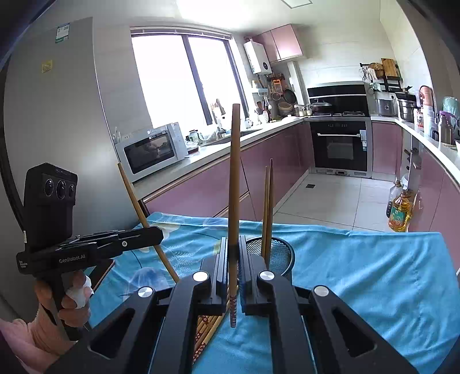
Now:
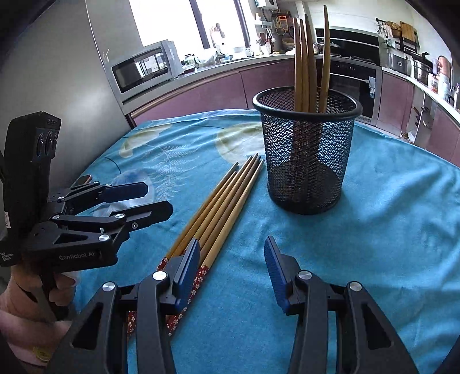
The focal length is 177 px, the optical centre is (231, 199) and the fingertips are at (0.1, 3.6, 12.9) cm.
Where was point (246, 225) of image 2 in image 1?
[228, 322]
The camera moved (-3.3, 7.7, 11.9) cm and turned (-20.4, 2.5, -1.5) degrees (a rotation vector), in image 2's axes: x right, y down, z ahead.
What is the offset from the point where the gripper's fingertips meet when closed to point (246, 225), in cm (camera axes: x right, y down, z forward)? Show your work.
Same point in image 1: (228, 322)
Lens distortion: large, but it mostly cancels out here
With the camera's turn undone = (228, 322) rotated by (20.4, -2.5, 1.5) degrees = (219, 244)
Disparity in x = 219 - 246 = -27 px
Pixels from centre = 219 - 231 = -12 px
Depth = (focal length · move right - pixels from centre · move ahead) / disparity = (177 · (-3.3) - (-12) · 11.9) / (-27) = (-584.1 - (-142.8)) / (-27) = -441.3 / (-27) = 16.3 cm
Right of the camera = (x - centre x) · depth / focal length = (246 - 231) · 16.3 / 177 = 1.4 cm
Down from the camera = (y - centre y) · depth / focal length = (225 - 199) · 16.3 / 177 = 2.4 cm
Offset = (right, down, depth) - fingertips = (1.4, 2.4, 16.3) - (0.1, 3.6, 12.9) = (1.3, -1.2, 3.4) cm
Would the fingertips close on that exact spot? no
